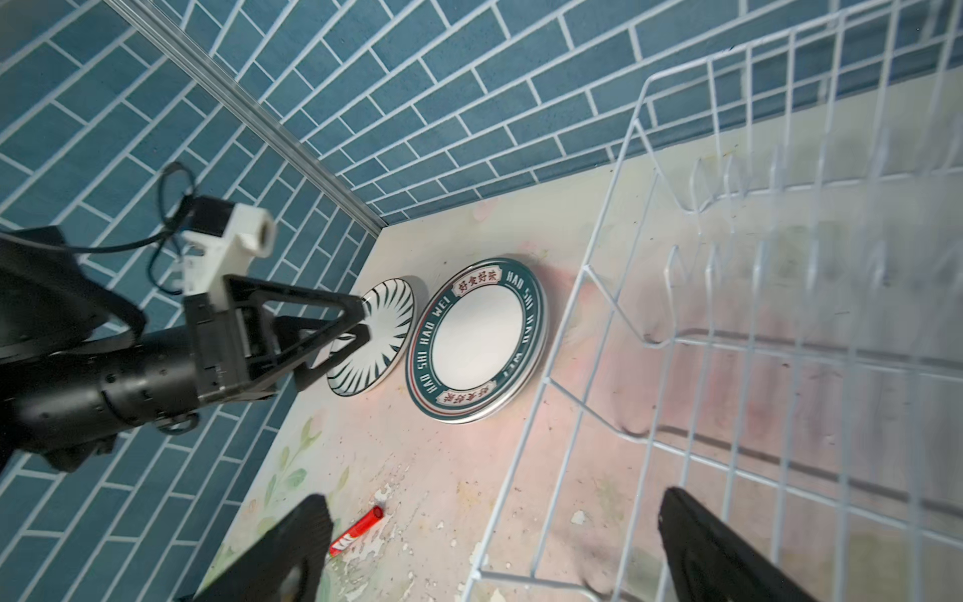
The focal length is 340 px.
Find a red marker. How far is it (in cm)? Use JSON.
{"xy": [372, 517], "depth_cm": 38.9}
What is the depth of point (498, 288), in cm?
43.4
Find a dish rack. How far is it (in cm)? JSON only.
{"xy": [864, 211], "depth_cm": 27.0}
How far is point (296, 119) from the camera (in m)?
0.629
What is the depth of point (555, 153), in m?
0.515
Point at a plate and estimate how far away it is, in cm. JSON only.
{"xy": [479, 329], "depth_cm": 42.6}
